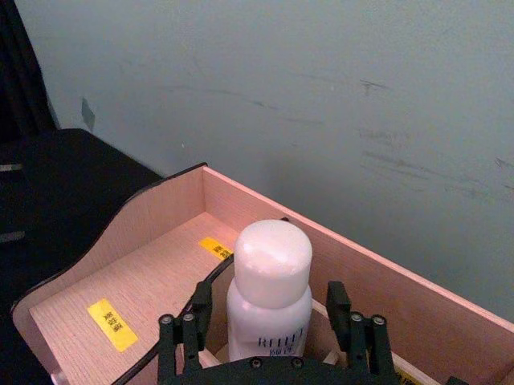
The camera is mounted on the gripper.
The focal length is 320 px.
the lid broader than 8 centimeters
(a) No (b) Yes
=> a
